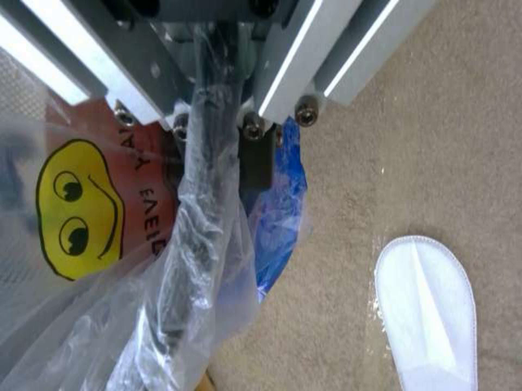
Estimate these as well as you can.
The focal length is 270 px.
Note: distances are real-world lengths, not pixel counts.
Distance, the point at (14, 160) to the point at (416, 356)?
0.457 metres
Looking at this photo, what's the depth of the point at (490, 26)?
0.254 metres
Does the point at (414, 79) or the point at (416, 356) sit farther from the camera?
the point at (416, 356)
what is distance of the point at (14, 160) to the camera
0.173 metres
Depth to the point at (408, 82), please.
0.301 metres
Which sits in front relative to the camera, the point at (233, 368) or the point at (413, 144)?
the point at (413, 144)
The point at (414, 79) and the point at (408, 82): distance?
0.006 metres
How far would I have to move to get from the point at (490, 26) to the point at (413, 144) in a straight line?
0.105 metres
